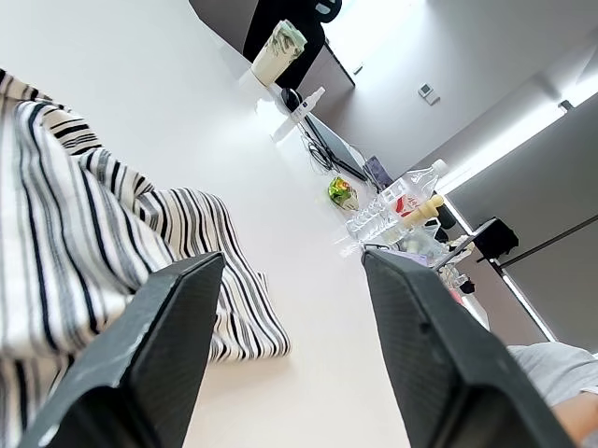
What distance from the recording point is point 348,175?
3.176ft

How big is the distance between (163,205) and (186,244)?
1.41 inches

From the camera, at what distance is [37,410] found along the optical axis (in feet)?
0.39

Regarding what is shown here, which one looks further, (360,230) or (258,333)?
(360,230)

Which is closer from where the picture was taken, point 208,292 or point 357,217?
point 208,292

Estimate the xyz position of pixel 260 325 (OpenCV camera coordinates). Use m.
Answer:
(-0.034, 0.077, 0.257)

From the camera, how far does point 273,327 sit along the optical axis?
26.8 cm

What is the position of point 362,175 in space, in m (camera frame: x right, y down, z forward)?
(0.248, -0.251, 1.095)

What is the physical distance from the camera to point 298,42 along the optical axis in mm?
764

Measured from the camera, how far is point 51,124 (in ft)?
0.65

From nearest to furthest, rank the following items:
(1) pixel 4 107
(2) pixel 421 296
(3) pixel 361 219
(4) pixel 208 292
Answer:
(2) pixel 421 296 < (4) pixel 208 292 < (1) pixel 4 107 < (3) pixel 361 219

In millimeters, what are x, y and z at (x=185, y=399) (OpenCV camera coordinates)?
(-28, 40, 71)

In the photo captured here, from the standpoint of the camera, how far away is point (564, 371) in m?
0.78

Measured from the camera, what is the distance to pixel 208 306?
3.59 inches

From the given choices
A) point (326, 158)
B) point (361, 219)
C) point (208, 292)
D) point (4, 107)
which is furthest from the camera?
point (326, 158)

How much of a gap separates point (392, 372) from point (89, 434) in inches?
2.69

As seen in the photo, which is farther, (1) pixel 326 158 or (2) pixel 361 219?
(1) pixel 326 158

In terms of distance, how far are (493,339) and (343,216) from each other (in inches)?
24.88

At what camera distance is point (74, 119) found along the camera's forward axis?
0.22 meters

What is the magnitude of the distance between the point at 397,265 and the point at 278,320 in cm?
22.1

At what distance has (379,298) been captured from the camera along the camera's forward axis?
0.287 ft

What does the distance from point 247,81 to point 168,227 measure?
2.034ft

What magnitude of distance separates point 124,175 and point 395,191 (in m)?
0.50
